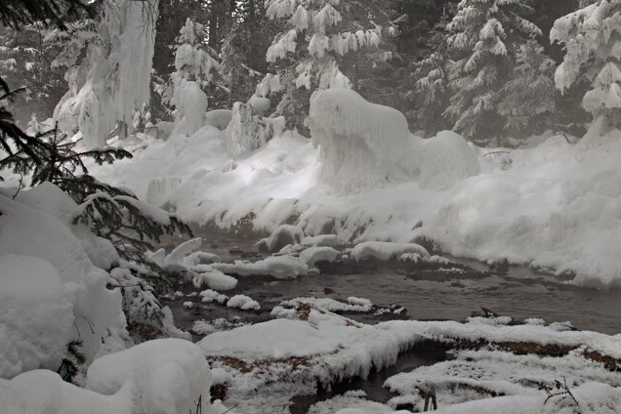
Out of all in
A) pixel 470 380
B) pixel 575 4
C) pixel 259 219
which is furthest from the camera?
pixel 575 4

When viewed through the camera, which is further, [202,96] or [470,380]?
[202,96]

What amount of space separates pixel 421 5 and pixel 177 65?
1001 centimetres

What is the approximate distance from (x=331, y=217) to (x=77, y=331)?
11.4 metres

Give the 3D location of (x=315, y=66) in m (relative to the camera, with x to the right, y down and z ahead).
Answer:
(0.21, -4.74, 20.07)

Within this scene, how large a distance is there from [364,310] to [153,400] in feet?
18.7

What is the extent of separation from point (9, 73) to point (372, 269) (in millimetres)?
22138

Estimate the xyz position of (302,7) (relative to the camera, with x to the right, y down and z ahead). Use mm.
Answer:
(-246, -6610, 19585)

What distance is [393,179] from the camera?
1638 cm

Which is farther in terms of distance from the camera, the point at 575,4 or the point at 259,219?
the point at 575,4

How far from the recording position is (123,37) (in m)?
21.4

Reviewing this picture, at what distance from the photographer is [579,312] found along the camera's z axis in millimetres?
8326

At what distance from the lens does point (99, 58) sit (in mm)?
21652

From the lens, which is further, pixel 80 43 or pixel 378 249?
pixel 80 43

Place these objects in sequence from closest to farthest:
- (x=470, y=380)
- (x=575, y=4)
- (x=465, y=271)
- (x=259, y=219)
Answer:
(x=470, y=380), (x=465, y=271), (x=259, y=219), (x=575, y=4)

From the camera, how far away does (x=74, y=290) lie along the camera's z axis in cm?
377

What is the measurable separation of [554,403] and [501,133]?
16.2 metres

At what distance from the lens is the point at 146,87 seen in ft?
72.8

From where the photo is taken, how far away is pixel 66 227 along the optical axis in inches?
182

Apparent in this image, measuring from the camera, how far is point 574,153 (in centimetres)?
1499

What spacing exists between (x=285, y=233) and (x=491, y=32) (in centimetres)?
912

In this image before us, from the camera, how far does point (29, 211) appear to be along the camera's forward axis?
14.7ft

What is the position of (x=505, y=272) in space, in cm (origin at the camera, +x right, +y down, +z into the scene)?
(366, 123, 1108)
